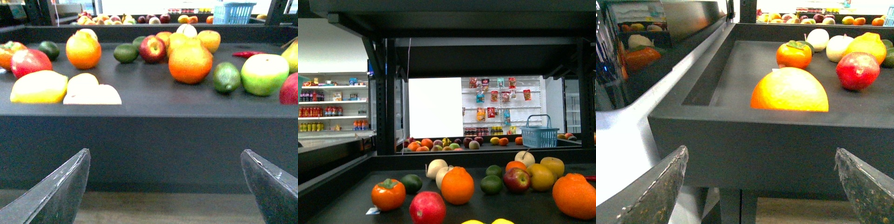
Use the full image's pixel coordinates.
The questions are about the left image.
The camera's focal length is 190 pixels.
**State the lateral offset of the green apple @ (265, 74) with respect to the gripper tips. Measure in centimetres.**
right: 20.0 centimetres

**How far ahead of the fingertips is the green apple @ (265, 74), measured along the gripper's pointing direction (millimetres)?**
248 millimetres

